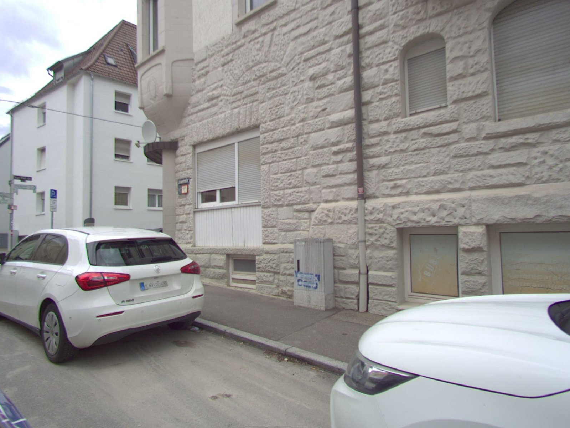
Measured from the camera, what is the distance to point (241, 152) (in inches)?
297

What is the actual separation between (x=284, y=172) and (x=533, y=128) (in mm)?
3779

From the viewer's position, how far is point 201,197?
8.47 meters

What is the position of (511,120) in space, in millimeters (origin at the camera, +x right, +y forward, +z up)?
(2877, 4636, 1157)

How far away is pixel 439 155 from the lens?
4967mm

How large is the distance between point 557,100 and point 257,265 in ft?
17.1

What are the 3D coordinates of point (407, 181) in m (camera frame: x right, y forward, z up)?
(1.77, 5.23, 0.45)

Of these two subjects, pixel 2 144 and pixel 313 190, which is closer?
pixel 313 190

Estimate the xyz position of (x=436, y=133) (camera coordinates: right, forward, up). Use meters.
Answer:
(2.08, 4.97, 1.07)

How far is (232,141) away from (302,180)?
2.22m

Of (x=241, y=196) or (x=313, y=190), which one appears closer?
(x=313, y=190)

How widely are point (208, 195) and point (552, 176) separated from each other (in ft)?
22.3

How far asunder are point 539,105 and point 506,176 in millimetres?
924

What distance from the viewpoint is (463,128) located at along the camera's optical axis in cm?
476

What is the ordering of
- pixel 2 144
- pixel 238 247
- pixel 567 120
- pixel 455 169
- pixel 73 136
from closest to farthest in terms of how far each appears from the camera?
pixel 567 120
pixel 455 169
pixel 238 247
pixel 73 136
pixel 2 144

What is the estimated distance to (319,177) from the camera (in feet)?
20.3

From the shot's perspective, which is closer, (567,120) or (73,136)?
(567,120)

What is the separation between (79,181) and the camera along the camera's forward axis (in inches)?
764

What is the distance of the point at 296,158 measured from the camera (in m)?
6.49

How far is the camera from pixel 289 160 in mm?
6590

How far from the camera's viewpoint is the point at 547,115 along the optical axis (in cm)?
429

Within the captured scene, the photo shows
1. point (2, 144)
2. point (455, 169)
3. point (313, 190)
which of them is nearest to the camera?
point (455, 169)

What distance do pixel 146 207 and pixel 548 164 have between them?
2071cm
